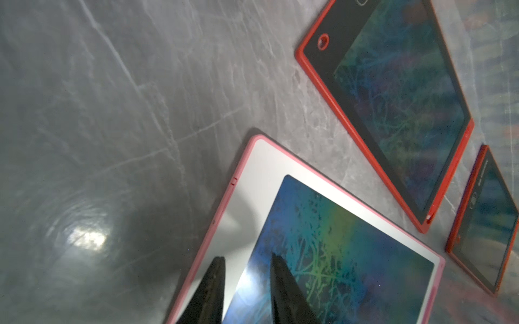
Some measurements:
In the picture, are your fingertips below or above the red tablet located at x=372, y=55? below
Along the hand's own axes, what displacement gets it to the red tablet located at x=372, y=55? right: 91 millimeters, up: 94 millimeters, forward: 97 millimeters
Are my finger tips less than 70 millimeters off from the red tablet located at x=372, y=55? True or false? false
